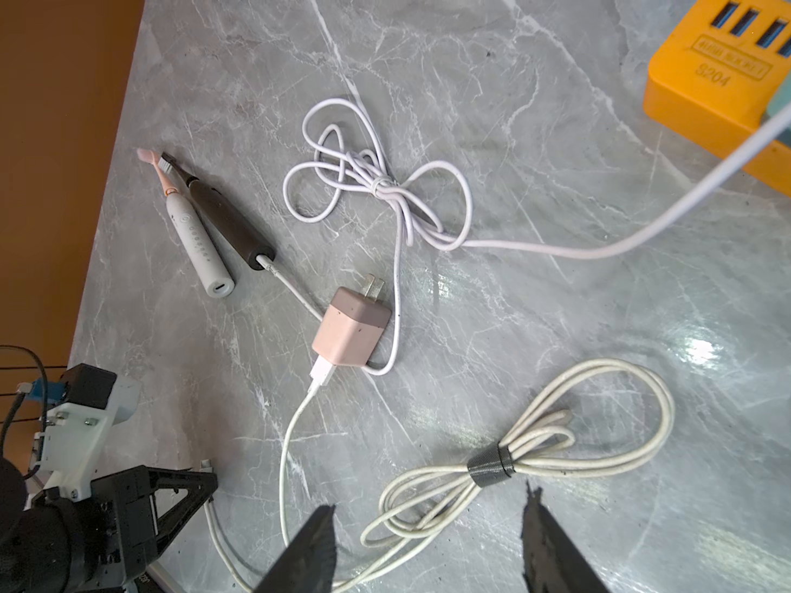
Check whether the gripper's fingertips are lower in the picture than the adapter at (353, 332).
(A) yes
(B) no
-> A
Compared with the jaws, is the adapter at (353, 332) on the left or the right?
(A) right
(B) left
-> B
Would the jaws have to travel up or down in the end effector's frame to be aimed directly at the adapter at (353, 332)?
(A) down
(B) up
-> A
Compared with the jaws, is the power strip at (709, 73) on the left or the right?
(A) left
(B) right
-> B
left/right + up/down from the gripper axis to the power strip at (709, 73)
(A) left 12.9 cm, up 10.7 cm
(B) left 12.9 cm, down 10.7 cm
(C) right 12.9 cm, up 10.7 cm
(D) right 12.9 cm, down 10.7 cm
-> C
